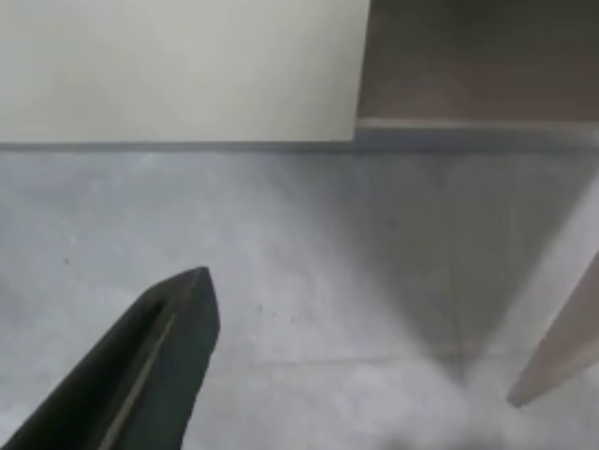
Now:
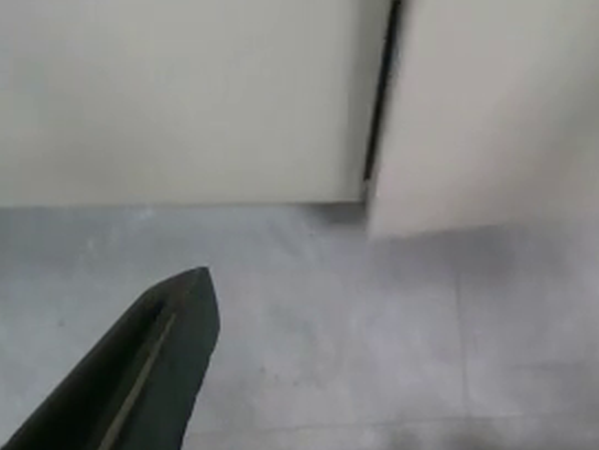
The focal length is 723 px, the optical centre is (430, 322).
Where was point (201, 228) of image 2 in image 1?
[201, 173]
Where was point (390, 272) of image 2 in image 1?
[384, 216]
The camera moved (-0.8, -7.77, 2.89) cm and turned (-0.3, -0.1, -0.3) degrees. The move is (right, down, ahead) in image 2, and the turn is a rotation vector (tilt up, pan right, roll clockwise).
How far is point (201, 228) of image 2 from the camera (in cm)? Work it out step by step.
Match in image 1: (201, 173)
Lens distortion: small
Corrected for the turn = (201, 173) rotated by (0.3, 0.1, 0.3) degrees = (203, 168)
Parallax in y = 168 − 228 = -60 px
Pixels from centre = 168 − 322 = -154 px
Depth = (focal length × move down − pixels from centre × move ahead) ÷ parallax = (723 × (-7.77) − (-154) × 2.89) ÷ (-60) = (-5617.71 − (-445.06)) ÷ (-60) = -5172.65 ÷ (-60) = 86.2 cm
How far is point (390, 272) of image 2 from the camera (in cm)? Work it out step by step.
Match in image 1: (384, 216)
Lens distortion: small
Corrected for the turn = (384, 216) rotated by (0.3, 0.1, 0.3) degrees = (386, 212)
Parallax in y = 212 − 272 = -60 px
Pixels from centre = 212 − 322 = -110 px
Depth = (focal length × move down − pixels from centre × move ahead) ÷ parallax = (723 × (-7.77) − (-110) × 2.89) ÷ (-60) = (-5617.71 − (-317.9)) ÷ (-60) = -5299.81 ÷ (-60) = 88.3 cm
